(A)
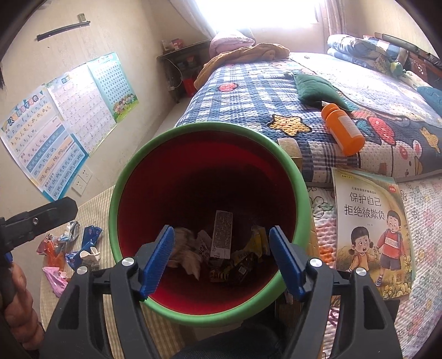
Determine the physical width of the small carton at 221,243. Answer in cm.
3.7

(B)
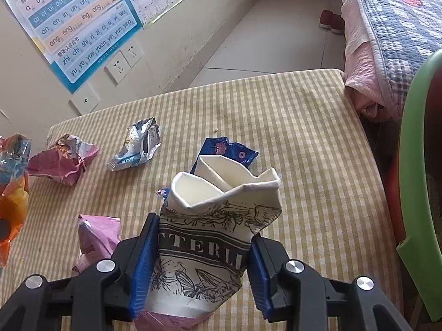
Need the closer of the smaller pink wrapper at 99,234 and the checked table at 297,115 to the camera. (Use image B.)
smaller pink wrapper

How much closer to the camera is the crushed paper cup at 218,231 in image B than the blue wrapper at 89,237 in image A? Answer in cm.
19.7

